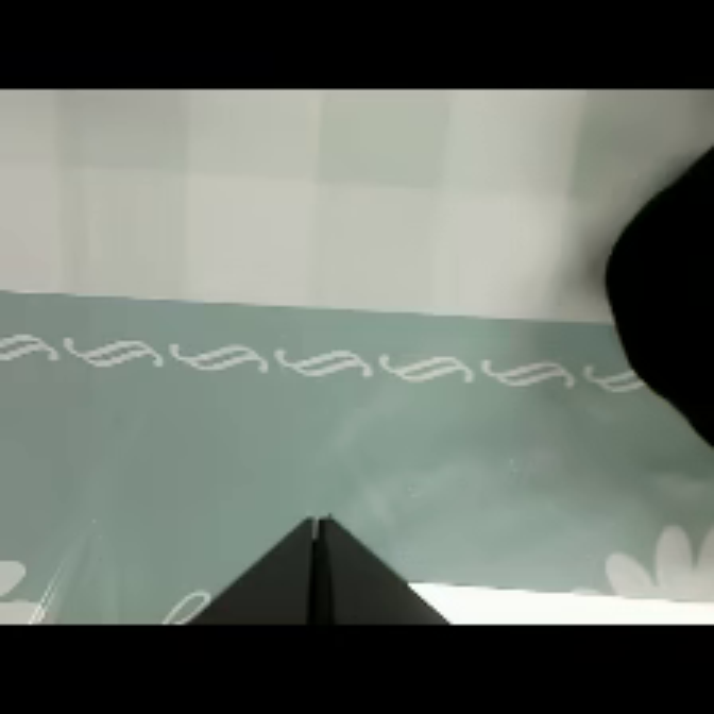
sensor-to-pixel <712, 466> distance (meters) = 0.291
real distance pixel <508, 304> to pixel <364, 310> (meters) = 0.052
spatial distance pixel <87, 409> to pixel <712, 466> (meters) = 0.243
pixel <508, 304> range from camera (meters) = 0.264
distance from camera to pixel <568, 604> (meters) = 0.311
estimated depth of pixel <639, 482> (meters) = 0.291
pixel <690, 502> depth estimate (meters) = 0.296
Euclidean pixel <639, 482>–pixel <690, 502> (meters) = 0.024
